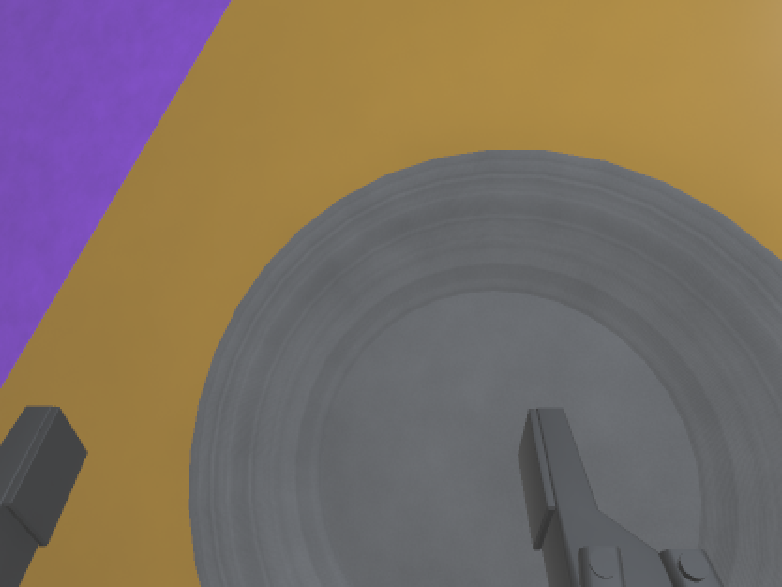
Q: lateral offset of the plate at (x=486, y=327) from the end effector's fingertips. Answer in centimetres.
right: 5.7 cm
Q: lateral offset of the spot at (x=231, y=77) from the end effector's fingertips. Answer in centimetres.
left: 6.4 cm
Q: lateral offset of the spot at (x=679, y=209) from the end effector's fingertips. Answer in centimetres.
right: 11.9 cm
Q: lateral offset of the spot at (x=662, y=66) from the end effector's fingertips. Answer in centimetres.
right: 12.6 cm
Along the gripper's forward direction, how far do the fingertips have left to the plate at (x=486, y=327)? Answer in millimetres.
87 mm
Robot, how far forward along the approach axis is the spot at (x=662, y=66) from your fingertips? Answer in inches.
6.1 in
